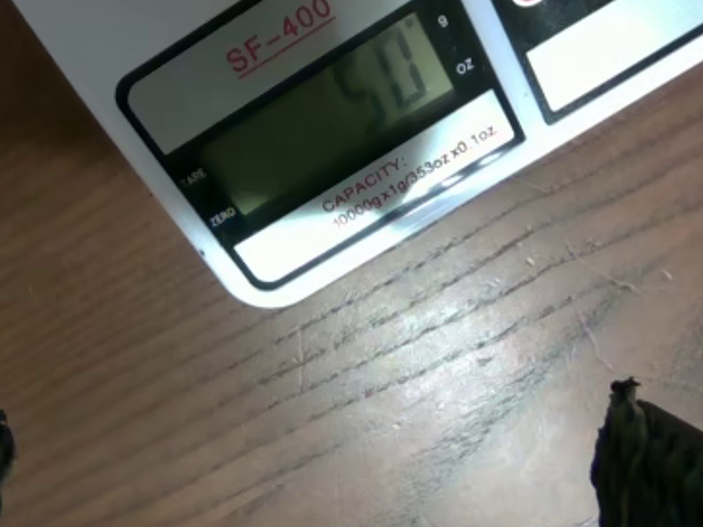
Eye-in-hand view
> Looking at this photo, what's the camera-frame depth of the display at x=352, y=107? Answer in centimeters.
13.0 cm
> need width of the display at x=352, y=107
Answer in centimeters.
1.8 cm
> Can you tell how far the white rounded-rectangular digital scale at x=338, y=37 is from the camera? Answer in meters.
0.124 m
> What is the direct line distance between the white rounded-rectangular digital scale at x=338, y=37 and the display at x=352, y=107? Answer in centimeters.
1.4 cm
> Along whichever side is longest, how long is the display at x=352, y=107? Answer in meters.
0.051 m
